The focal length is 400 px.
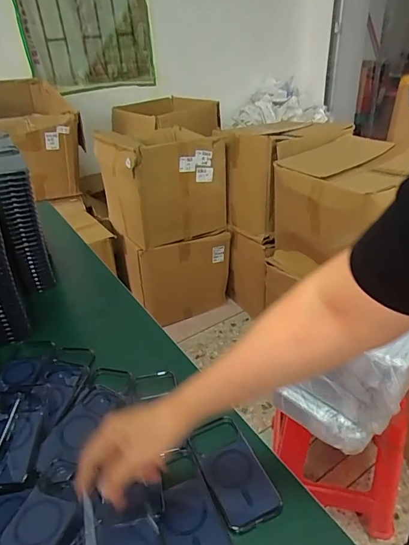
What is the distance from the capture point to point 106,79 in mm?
2560

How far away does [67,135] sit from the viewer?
2.01 meters

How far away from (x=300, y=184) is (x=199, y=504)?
3.636ft

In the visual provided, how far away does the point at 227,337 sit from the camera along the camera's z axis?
6.260ft

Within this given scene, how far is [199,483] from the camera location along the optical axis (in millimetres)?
502

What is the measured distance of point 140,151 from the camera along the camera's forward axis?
1556 millimetres

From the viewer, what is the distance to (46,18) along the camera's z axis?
2.33m

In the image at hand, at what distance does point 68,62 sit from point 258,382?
8.183 feet

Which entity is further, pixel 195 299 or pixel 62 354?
pixel 195 299

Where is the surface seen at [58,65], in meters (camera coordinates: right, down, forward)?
(-0.867, -1.227, 2.426)

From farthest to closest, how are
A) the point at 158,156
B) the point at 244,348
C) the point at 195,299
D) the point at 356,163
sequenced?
the point at 195,299 → the point at 158,156 → the point at 356,163 → the point at 244,348

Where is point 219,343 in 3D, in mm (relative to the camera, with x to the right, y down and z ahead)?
(73, 336, 1866)

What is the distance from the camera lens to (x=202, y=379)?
406 mm

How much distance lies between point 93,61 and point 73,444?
8.139 feet

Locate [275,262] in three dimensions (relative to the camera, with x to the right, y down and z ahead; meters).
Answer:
(0.298, -0.041, 1.661)

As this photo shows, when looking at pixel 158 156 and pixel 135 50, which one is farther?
pixel 135 50

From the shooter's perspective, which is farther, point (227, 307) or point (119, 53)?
point (119, 53)

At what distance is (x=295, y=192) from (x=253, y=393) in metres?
1.07

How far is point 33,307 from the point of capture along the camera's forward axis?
924 millimetres

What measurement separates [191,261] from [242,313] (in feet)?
1.36

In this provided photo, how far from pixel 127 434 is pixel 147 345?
0.60 metres

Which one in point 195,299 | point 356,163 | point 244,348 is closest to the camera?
point 244,348

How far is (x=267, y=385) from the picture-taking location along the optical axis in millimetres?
398
